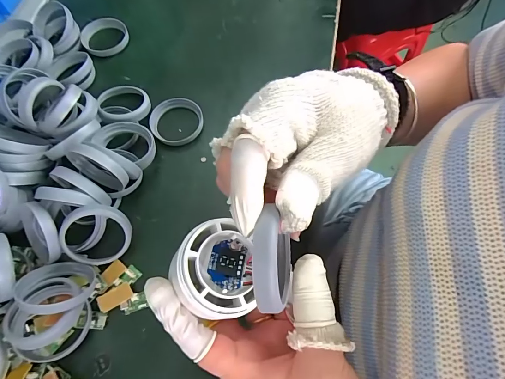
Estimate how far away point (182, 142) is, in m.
0.35
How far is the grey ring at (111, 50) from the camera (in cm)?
41.4
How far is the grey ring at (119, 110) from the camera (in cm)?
36.3
